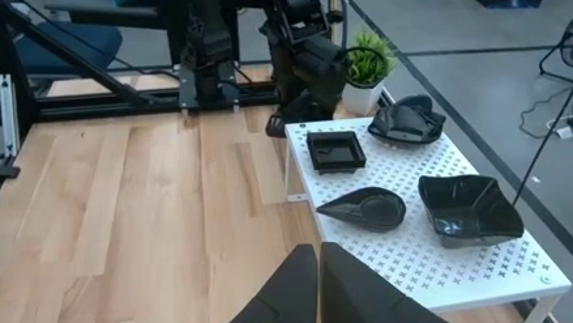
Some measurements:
- measured distance the surface at (x=81, y=281) to the surface at (x=68, y=157): 29.5 centimeters
- real distance the surface at (x=115, y=207) to the surface at (x=296, y=32): 38.6 centimeters
- viewer distance to the surface at (x=115, y=207): 65.9 centimeters
